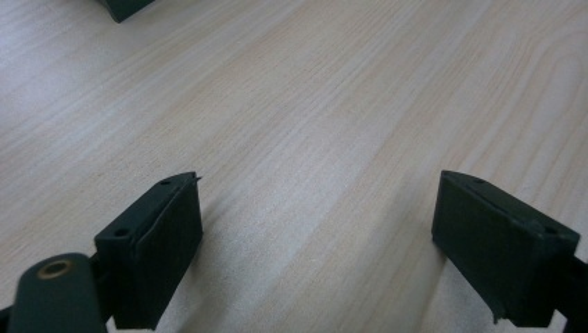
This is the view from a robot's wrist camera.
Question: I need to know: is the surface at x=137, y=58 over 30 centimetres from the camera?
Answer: no

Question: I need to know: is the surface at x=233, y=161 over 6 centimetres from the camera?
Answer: yes

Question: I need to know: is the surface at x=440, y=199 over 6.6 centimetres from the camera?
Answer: yes

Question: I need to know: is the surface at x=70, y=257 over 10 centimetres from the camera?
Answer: no

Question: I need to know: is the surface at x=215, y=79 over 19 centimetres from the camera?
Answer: no

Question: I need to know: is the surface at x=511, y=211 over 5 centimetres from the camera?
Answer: yes

